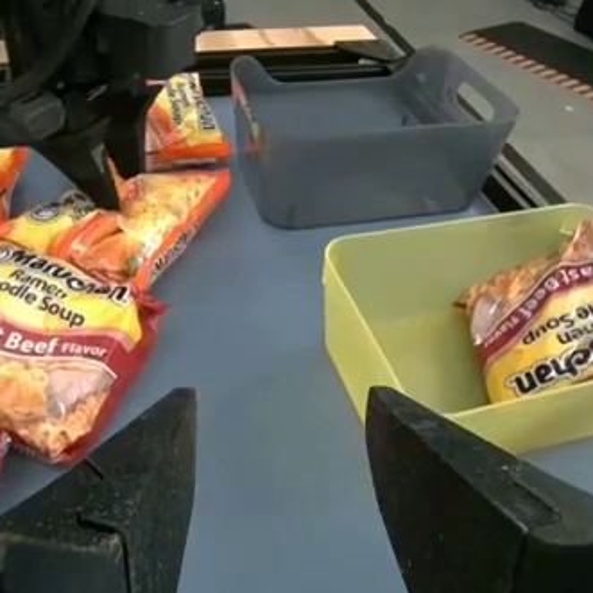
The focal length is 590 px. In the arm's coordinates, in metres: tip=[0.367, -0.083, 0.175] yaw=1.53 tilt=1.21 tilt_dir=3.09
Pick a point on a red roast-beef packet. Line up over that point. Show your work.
Red roast-beef packet: at (20, 332)
Spot straight below the gripper: below the picture
Gap right in the picture ≈ -0.121 m
Gap up in the picture ≈ 0.151 m
Picture right, in the arm's axes = (cos(yaw), sin(yaw)) = (cos(1.53), sin(1.53)) = (0.041, 0.999)
Picture up, in the arm's axes = (-sin(yaw), cos(yaw)) = (-0.999, 0.041)
Move = gap right × picture right + gap up × picture up = -0.121 × (0.041, 0.999) + 0.151 × (-0.999, 0.041) = (-0.156, -0.115) m
Target = tip + move = (0.367, -0.083) + (-0.156, -0.115) = (0.211, -0.198) m
Length of the move = √((-0.156)² + (-0.115)²) = 0.194 m
Lined up to begin with (within 0.02 m)? 0.194 ≥ 0.02, so no
